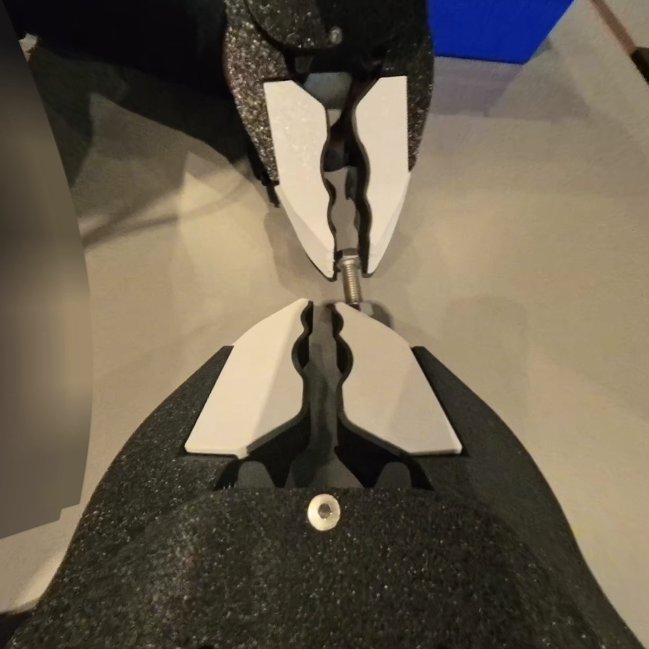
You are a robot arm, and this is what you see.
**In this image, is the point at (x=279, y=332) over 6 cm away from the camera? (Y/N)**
Y

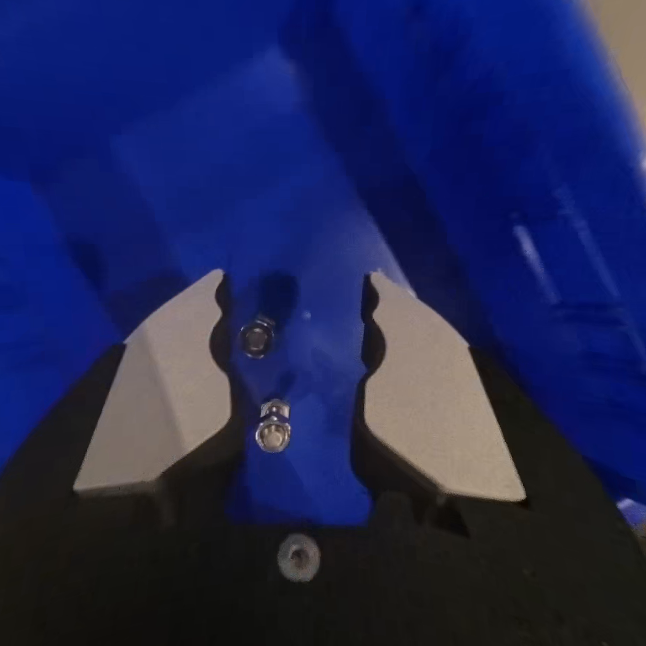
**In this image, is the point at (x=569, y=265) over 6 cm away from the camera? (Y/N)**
Y

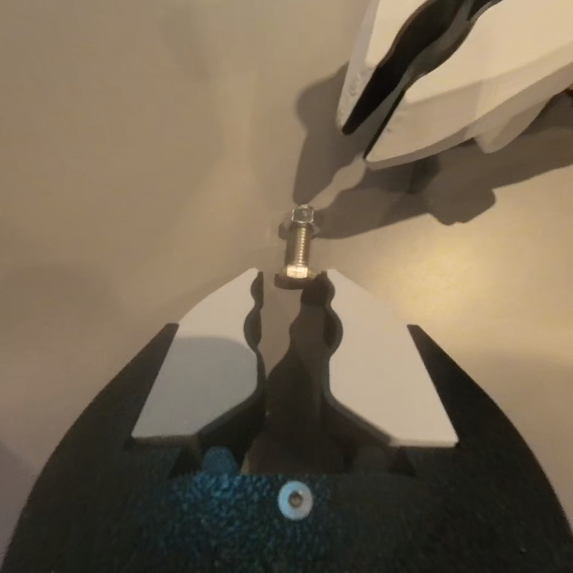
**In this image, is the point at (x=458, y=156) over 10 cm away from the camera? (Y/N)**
Y

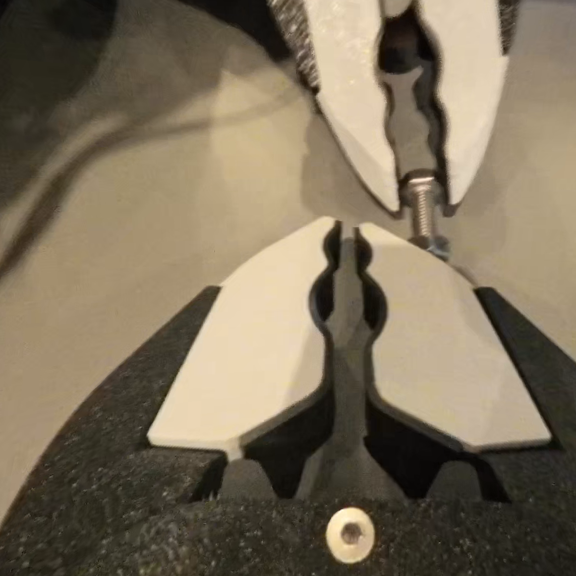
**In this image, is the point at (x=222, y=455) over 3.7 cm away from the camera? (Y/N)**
Y

